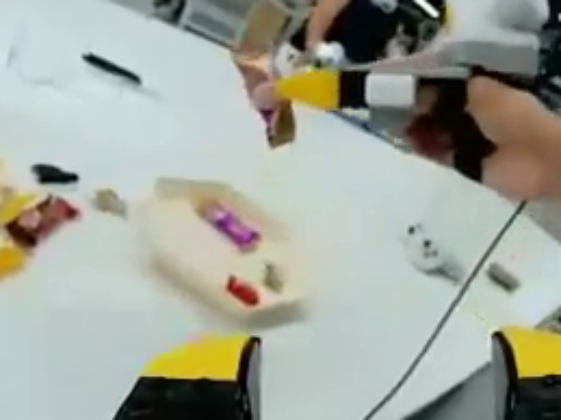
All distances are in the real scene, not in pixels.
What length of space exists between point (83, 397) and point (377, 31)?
1802 millimetres

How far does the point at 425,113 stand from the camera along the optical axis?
0.316 metres

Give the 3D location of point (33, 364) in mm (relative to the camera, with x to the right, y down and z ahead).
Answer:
(-177, 116, 281)

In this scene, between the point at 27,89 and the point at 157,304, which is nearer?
the point at 157,304

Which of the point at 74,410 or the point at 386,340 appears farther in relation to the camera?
the point at 386,340

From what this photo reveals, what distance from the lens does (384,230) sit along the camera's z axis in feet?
2.776

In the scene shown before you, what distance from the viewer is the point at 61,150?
49.9 centimetres

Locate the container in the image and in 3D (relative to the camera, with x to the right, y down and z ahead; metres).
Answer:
(211, 247), at (-0.078, 0.044, 0.514)

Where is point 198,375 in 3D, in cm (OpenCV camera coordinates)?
(-1.9, 3.6, 9.5)

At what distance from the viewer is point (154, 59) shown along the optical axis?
94.3 cm

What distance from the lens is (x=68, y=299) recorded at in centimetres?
34.8

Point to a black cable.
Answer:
[421, 358]

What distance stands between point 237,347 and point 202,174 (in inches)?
22.13

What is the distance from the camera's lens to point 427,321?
62.8 centimetres

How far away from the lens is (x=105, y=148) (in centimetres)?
56.1

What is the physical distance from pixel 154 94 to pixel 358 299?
49.6 centimetres

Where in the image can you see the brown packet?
(276, 117)

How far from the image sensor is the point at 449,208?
122.7 centimetres

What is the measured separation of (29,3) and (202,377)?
950mm

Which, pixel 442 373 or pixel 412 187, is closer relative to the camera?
pixel 442 373
